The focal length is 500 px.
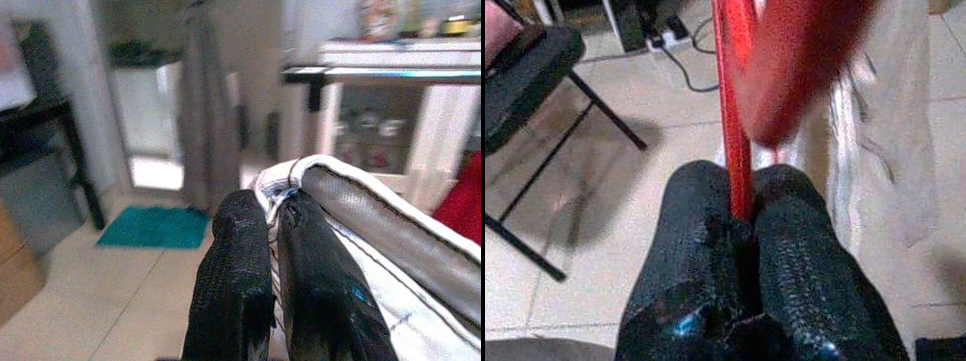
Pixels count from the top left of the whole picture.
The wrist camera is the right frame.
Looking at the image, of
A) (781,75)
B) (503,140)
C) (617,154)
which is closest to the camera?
(781,75)

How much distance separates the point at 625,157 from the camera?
1.283m

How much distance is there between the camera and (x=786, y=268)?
6.6 cm

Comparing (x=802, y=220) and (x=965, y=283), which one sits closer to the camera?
(x=802, y=220)

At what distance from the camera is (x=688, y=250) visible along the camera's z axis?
0.221ft

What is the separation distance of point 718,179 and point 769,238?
0.054 feet

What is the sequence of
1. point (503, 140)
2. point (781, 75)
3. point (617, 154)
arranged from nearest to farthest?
point (781, 75), point (503, 140), point (617, 154)

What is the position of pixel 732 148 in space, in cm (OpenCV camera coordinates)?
(0.1, -0.5, 7.7)

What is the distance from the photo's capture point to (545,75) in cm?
99.1

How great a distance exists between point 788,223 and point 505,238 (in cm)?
101.5

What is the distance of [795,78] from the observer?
59 millimetres

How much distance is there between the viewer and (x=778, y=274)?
6.6cm

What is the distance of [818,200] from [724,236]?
0.021 metres

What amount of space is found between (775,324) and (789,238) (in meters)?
0.013

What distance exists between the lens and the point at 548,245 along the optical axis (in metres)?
1.122

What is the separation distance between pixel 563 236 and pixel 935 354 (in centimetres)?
77.9

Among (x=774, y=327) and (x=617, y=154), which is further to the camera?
(x=617, y=154)

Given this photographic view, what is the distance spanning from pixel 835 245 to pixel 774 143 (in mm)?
17

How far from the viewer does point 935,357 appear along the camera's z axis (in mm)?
813

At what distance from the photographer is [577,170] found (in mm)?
1278

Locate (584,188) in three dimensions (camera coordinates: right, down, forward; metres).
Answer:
(-0.347, 0.020, 1.229)

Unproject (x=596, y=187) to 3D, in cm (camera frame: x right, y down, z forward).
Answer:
(-31.5, 1.7, 122.5)
